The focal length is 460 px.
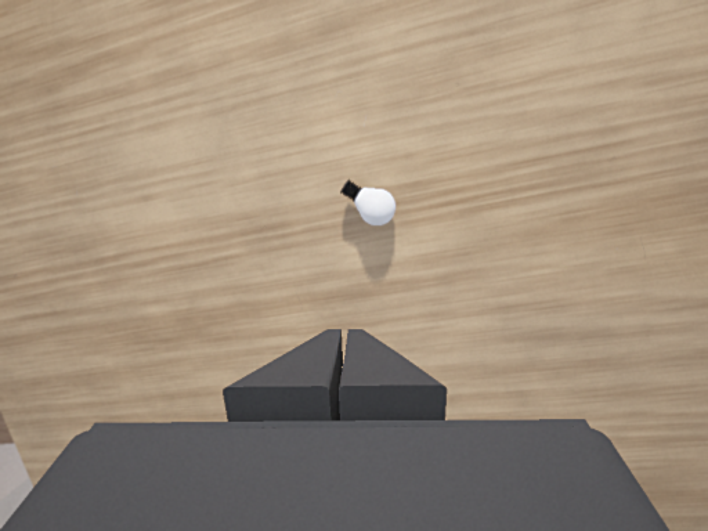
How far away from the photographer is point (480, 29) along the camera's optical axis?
33.0cm

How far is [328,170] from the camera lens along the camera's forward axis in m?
0.379

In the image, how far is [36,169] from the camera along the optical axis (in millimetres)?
433

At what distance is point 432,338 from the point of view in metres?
0.399

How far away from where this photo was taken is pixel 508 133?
345mm

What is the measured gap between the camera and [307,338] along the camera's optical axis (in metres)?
0.423

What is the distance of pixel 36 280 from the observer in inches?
18.37

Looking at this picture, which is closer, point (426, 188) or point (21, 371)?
point (426, 188)

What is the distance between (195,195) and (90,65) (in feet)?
0.461

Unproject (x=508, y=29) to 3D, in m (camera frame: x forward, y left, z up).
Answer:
(0.327, -0.110, 0.168)

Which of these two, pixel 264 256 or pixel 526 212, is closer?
pixel 526 212

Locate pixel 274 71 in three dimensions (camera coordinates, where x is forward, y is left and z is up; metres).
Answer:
(0.366, 0.064, 0.155)

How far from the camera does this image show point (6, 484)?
3.932 ft

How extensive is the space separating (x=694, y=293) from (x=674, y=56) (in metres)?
0.173

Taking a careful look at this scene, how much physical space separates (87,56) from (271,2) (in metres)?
0.172

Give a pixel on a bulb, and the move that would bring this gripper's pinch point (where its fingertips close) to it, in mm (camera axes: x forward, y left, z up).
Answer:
(371, 203), offset (174, -17, 77)

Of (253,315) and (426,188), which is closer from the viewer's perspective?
(426,188)

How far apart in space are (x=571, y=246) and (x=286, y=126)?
0.808 ft
